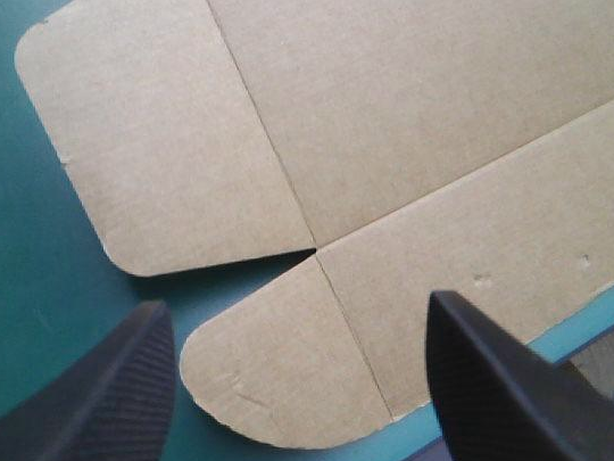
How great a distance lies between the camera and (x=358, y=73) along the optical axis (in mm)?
310

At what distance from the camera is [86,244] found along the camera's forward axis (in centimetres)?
31.2

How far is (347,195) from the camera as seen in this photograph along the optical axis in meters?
0.308

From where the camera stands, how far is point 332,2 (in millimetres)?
306

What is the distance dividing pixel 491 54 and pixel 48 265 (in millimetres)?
279

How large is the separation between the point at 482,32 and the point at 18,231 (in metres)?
0.288

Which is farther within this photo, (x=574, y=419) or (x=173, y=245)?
(x=173, y=245)

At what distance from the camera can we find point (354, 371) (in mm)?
300

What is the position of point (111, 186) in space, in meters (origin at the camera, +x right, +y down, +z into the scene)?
(-0.098, -0.022, 0.281)

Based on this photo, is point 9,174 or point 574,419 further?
point 9,174

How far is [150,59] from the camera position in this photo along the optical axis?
28.5cm

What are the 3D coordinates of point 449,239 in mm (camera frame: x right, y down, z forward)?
(80, 5, 319)

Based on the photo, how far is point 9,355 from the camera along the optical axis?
293mm

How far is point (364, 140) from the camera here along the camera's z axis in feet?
1.020

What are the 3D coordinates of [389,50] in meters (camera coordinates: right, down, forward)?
(0.047, -0.102, 0.314)

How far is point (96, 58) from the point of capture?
28.2 centimetres

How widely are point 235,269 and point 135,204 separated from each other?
2.70 inches

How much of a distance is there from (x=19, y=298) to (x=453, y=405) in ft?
0.866

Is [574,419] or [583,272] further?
[583,272]

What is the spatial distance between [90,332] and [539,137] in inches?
10.92

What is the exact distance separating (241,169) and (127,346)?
0.673 feet
